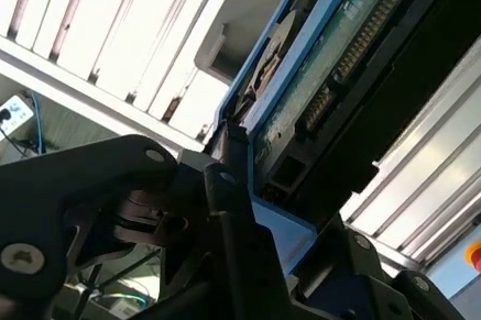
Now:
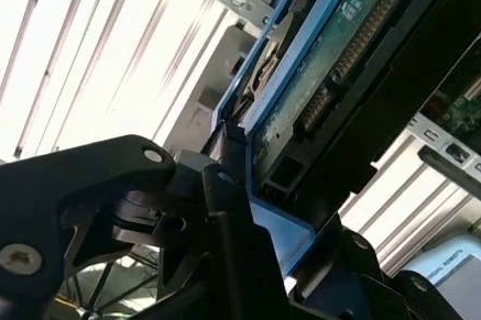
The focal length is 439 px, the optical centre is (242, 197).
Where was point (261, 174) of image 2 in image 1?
moved
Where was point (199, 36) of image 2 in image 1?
out of view
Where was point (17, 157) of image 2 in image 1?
[11, 41]
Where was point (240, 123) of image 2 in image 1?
moved
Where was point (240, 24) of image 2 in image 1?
out of view
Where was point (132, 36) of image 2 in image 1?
out of view
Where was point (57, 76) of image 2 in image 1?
out of view
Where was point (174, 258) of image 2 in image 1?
on the gripper
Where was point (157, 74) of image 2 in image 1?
out of view
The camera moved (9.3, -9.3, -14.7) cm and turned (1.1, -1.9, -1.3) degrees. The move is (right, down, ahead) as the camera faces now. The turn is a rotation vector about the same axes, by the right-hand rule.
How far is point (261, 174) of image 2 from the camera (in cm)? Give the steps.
Match in image 1: it moved, so can't triangulate
Depth by eye ~ 13.3 cm
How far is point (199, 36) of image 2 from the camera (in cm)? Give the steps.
Match in image 1: out of view, so can't triangulate
Depth by eye ~ 47.2 cm
